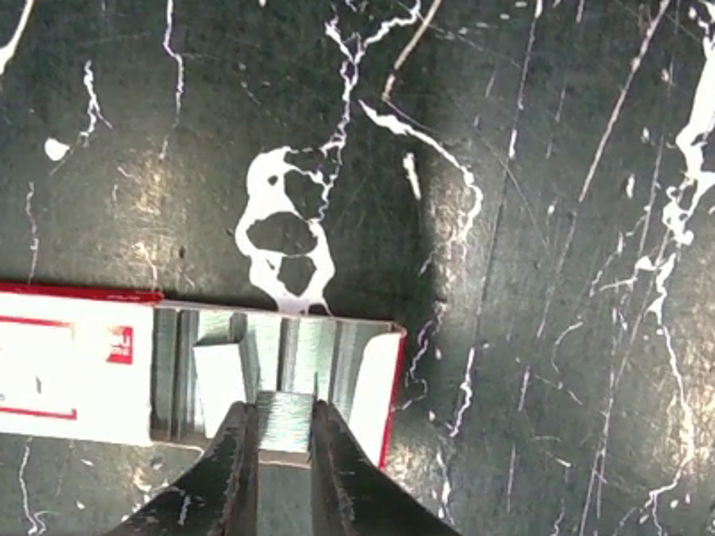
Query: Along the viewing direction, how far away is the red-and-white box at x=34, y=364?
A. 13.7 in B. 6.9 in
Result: B
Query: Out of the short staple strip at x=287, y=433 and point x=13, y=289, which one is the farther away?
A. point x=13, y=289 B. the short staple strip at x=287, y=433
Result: A
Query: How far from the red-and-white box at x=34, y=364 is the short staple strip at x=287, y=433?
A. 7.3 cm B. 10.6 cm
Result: A
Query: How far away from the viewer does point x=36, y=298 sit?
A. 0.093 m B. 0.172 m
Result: B
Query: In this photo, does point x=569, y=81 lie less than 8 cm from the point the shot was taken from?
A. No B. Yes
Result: A
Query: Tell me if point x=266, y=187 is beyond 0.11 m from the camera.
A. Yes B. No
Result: A
